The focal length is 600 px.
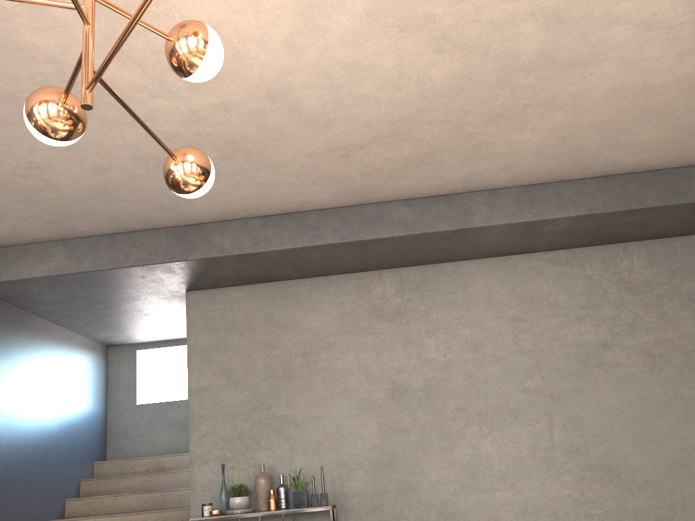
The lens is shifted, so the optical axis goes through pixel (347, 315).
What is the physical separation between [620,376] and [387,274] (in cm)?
210

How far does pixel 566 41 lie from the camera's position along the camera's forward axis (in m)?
3.06

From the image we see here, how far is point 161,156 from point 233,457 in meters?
2.51

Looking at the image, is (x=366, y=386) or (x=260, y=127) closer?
(x=260, y=127)

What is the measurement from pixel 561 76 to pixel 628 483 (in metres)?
3.15

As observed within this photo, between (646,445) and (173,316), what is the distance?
14.7 feet

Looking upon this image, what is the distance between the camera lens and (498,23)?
2890 millimetres

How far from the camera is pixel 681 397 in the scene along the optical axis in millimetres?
4843

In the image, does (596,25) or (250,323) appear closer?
(596,25)

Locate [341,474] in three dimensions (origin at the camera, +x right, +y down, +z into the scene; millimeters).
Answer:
(-53, 1298, 4889)

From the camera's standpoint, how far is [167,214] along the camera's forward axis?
4.54m

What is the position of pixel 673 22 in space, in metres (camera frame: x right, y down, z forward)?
(1.63, -1.47, 2.99)

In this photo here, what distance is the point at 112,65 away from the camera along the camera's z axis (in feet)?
9.60

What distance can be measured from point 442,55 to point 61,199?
275 cm

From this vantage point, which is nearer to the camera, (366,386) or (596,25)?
(596,25)

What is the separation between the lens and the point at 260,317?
528 cm

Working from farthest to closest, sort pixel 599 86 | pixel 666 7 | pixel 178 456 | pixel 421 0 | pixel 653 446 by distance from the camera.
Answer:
pixel 178 456, pixel 653 446, pixel 599 86, pixel 666 7, pixel 421 0

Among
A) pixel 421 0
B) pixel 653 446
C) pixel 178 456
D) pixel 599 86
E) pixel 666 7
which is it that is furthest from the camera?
pixel 178 456

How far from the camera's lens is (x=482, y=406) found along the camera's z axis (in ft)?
16.2

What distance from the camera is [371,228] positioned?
4.62 m

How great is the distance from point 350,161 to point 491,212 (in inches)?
48.5

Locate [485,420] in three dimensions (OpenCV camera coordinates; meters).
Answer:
(1.13, 0.86, 4.91)

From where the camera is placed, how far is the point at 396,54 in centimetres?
304
